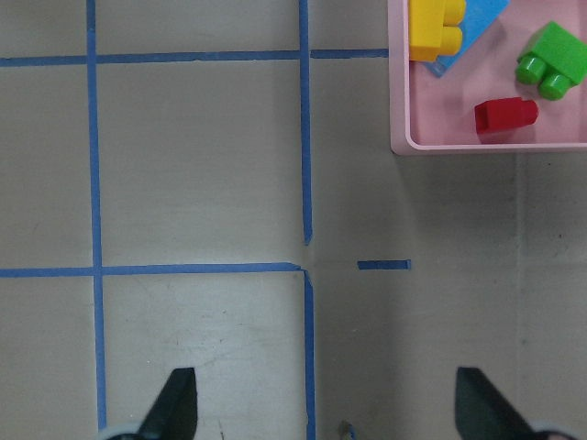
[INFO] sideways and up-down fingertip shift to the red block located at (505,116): Right by 205 millimetres, up by 134 millimetres.
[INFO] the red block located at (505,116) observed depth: 444 millimetres.
